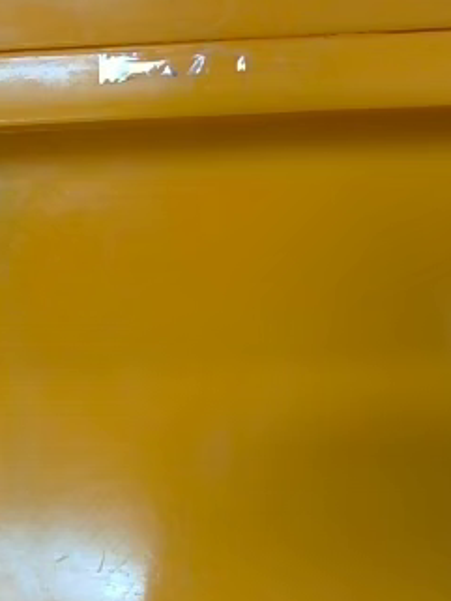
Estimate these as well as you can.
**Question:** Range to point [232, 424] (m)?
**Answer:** 0.245

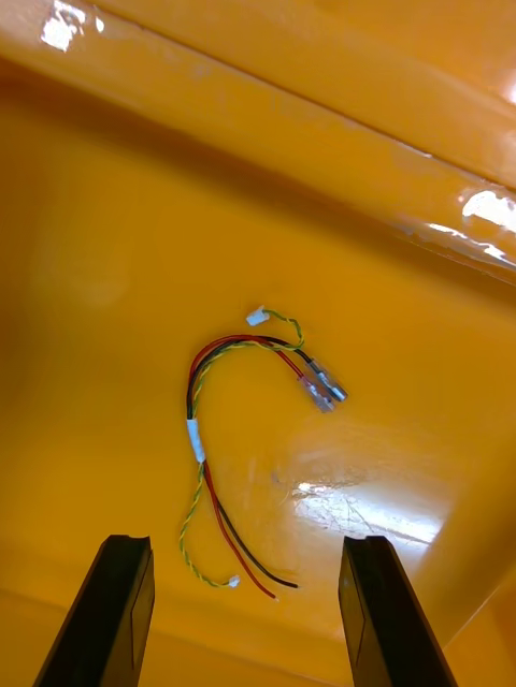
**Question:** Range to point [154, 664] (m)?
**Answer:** 0.245

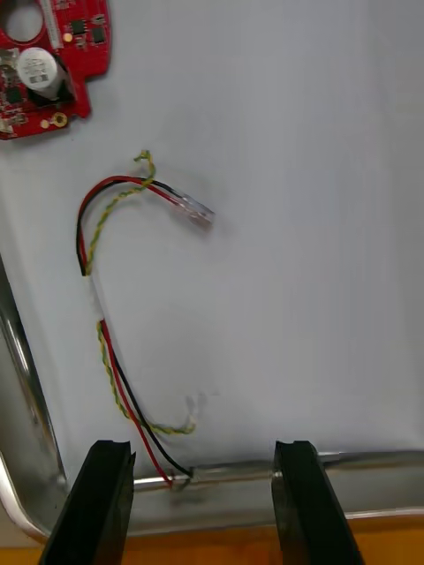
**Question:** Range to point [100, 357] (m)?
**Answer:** 0.186

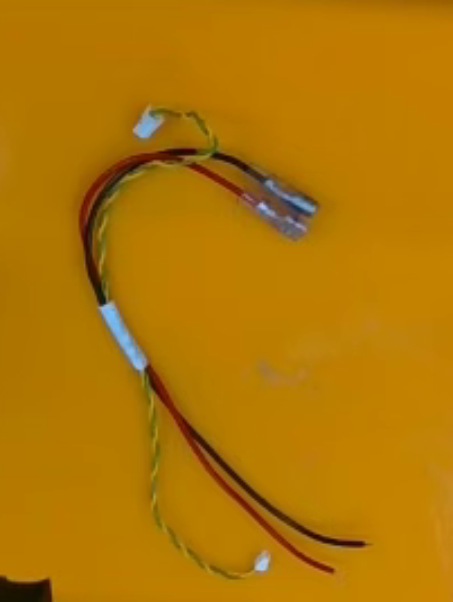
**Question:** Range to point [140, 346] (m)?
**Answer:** 0.275

